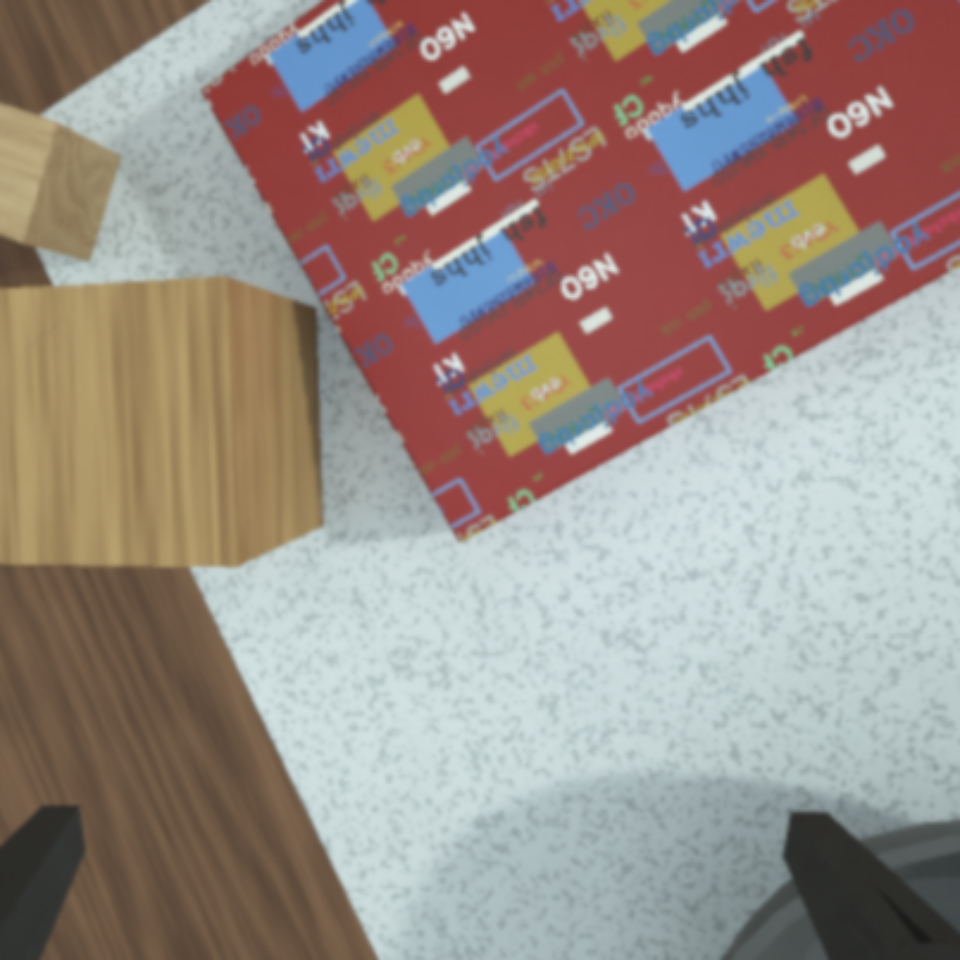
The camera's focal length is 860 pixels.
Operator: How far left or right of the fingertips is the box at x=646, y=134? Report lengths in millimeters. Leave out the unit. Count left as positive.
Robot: -43
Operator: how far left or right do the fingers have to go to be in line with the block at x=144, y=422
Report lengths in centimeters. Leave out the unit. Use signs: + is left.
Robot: 5.4
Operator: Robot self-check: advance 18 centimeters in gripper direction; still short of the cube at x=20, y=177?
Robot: No.
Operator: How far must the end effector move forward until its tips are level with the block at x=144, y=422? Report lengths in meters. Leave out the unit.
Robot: 0.077
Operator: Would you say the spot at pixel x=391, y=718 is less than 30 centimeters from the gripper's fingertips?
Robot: Yes.
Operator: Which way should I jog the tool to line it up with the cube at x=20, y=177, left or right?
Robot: left
